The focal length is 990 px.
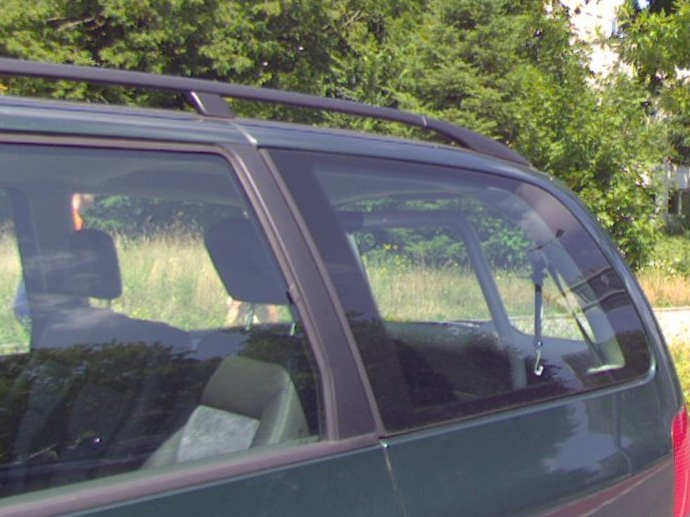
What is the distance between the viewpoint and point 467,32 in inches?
790

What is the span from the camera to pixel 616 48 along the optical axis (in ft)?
27.7

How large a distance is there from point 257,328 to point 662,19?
5.86 metres

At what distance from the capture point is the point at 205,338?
325cm

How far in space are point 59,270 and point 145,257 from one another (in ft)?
0.50

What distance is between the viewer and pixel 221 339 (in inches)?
127

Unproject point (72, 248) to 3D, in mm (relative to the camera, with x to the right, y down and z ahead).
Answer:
(-412, -16, 1582)

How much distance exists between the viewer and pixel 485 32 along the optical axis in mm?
19929

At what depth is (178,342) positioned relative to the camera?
131 inches

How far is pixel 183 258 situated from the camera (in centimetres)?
167

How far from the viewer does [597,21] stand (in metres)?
8.67

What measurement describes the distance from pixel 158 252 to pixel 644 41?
23.5 feet

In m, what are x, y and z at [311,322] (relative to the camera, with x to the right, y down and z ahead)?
(-0.11, 0.21, 3.47)

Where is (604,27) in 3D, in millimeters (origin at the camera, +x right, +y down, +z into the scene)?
(2315, -1986, 8588)

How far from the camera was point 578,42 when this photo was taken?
726 inches
